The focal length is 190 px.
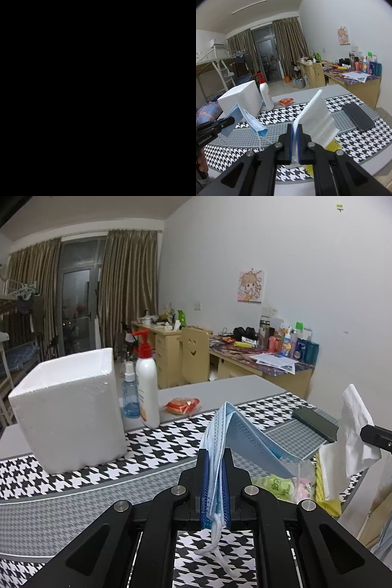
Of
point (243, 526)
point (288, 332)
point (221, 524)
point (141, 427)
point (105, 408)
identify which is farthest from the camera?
point (288, 332)

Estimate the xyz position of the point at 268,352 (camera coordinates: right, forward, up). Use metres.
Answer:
(0.478, 1.152, 0.271)

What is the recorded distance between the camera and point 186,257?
2.216 meters

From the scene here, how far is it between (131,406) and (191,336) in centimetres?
92.3

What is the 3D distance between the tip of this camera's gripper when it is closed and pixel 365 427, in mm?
162

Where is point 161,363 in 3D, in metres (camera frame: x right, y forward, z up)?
(-0.388, 2.047, 0.317)

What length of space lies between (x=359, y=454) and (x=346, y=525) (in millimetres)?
144

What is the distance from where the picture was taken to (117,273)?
2.778 m

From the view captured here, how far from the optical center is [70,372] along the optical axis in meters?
0.326

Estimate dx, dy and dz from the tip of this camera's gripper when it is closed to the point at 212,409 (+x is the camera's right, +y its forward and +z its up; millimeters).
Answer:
(29, 335, 0)

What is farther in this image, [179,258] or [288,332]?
[179,258]

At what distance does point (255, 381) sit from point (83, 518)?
646 mm

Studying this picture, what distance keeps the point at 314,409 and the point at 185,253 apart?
2.804 meters

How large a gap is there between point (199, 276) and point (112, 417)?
233.8 centimetres

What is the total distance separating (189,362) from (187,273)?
1760 mm

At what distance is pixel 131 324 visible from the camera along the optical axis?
3316 mm

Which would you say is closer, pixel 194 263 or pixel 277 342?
pixel 277 342

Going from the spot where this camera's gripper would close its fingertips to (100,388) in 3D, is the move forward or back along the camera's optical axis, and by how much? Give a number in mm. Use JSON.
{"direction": "forward", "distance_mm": 99}

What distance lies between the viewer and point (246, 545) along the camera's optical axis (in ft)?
0.537

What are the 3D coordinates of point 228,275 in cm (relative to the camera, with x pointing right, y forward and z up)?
(29.7, 160.3, 119.8)

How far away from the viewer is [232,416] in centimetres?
13.0

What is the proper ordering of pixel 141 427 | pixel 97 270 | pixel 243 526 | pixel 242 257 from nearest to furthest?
1. pixel 243 526
2. pixel 141 427
3. pixel 242 257
4. pixel 97 270

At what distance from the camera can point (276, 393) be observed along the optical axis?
0.581 meters

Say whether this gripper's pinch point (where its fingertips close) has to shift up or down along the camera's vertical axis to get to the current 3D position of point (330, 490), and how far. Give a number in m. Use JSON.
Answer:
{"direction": "down", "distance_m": 0.088}

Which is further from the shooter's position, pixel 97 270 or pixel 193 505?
pixel 97 270

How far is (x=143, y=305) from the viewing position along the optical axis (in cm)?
332.0

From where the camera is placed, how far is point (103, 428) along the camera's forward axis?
25.2 cm
